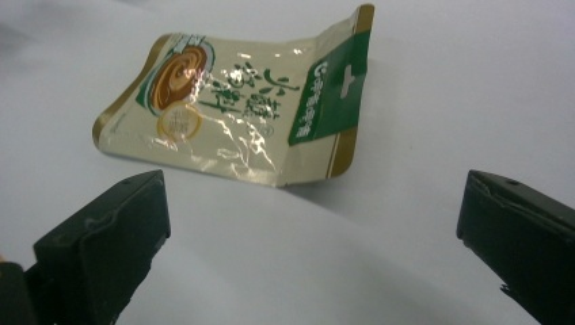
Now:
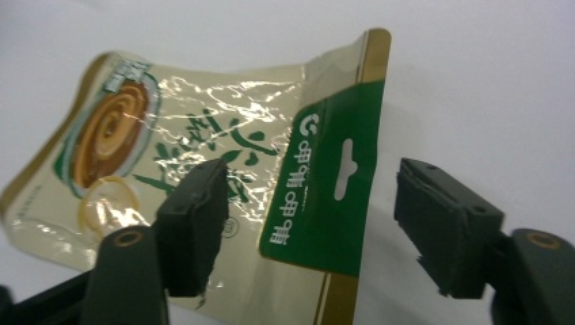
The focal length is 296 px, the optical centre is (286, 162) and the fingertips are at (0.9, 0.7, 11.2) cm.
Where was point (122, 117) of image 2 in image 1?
[189, 65]
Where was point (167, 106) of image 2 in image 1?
[219, 60]
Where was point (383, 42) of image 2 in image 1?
[369, 11]
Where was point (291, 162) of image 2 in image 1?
[308, 92]
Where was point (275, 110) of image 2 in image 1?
[296, 64]
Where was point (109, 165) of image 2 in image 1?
[179, 96]
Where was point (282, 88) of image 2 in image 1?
[300, 52]
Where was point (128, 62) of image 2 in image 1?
[188, 34]
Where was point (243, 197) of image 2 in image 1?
[275, 114]
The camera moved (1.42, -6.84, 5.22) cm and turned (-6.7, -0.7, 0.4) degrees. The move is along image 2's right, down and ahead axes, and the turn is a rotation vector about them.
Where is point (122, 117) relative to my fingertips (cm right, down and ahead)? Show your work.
In image 1: (189, 65)
Lens distortion: small
Without the rotation = (189, 65) rotated by (6.7, 0.7, -0.4) degrees = (188, 26)
Parallax in y = 26 - 117 = -91 px
Pixels from centre = 26 - 162 = -136 px
Depth = (focal length * move down - pixels from centre * move ahead) / parallax = (296 * (-6.84) - (-136) * 5.22) / (-91) = (-2024.64 - (-709.92)) / (-91) = -1314.72 / (-91) = 14.4 cm
Right of the camera = (x - centre x) * depth / focal length = (122 - 286) * 14.4 / 296 = -8.0 cm
Down from the camera = (y - centre y) * depth / focal length = (117 - 162) * 14.4 / 296 = -2.2 cm
From the fingertips = (right, down, depth) - fingertips = (-8.0, -2.2, 14.4) - (0.9, 0.7, 11.2) = (-8.9, -2.9, 3.2) cm
If I closed now, would that point be between the fingertips? no
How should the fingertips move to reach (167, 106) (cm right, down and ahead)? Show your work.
In image 1: (219, 60)
Lens distortion: small
Without the rotation = (219, 60) rotated by (6.7, 0.7, -0.4) degrees = (219, 20)
Parallax in y = 20 - 106 = -86 px
Pixels from centre = 20 - 162 = -142 px
Depth = (focal length * move down - pixels from centre * move ahead) / parallax = (296 * (-6.84) - (-142) * 5.22) / (-86) = (-2024.64 - (-741.24)) / (-86) = -1283.4 / (-86) = 14.9 cm
Right of the camera = (x - centre x) * depth / focal length = (167 - 286) * 14.9 / 296 = -6.0 cm
Down from the camera = (y - centre y) * depth / focal length = (106 - 162) * 14.9 / 296 = -2.8 cm
From the fingertips = (right, down, depth) - fingertips = (-6.0, -2.8, 14.9) - (0.9, 0.7, 11.2) = (-6.9, -3.5, 3.7) cm
If I closed now, would that point be between the fingertips? no
